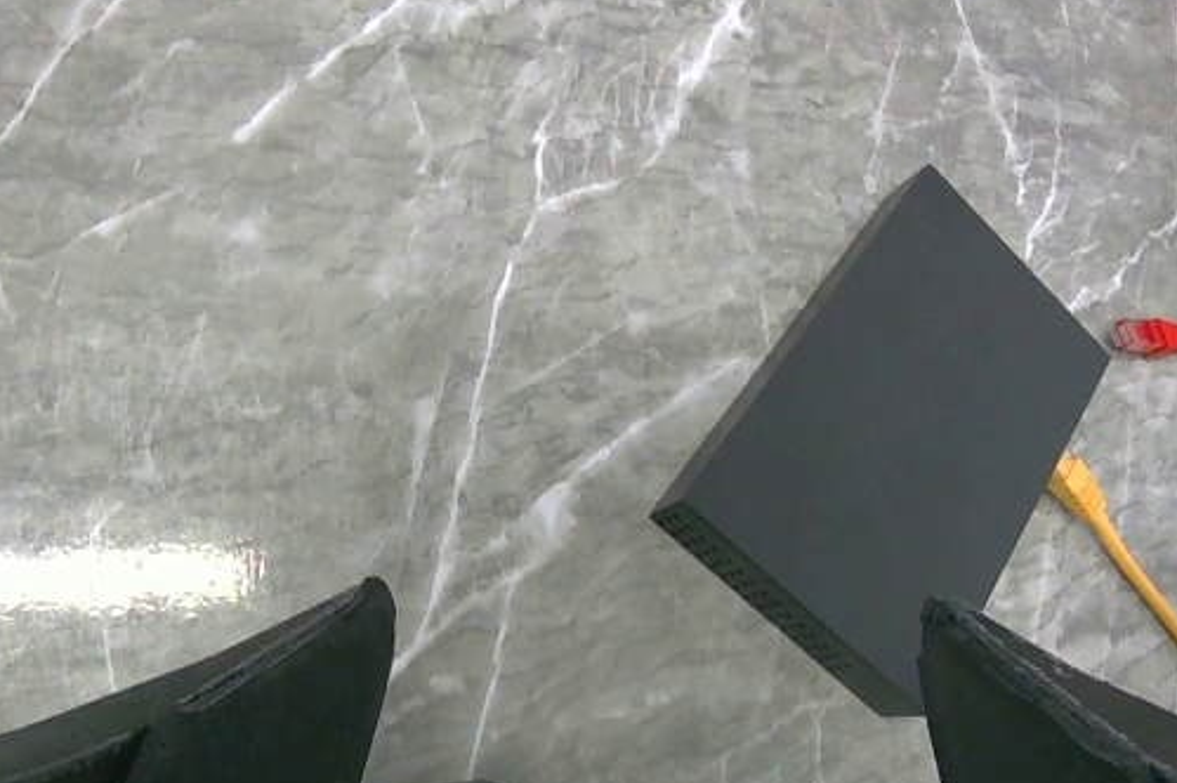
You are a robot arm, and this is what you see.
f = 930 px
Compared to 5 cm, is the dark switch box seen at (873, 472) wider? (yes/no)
yes
